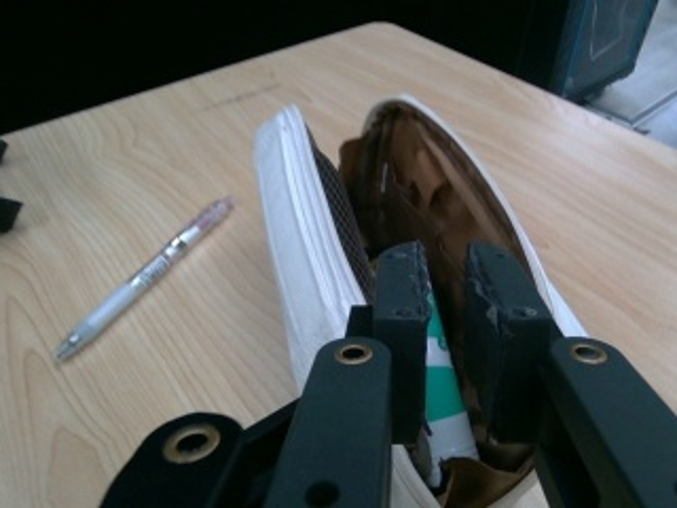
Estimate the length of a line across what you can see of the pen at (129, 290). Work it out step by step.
Physical size ≈ 14.3 cm
Edge pixels: (56, 358), (231, 199)
Size in pixels = √((231 − 56)² + (358 − 199)²) = 236 px
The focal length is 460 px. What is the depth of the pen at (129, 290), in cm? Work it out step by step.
Depth = focal length × physical size ÷ size in pixels = 460 × 14.3 ÷ 236 = 27.9 cm
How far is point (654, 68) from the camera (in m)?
1.939
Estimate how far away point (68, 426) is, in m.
0.224
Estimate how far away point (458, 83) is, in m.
0.479
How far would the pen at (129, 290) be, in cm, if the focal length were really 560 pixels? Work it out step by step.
Depth = focal length × physical size ÷ size in pixels = 560 × 14.3 ÷ 236 = 33.9 cm
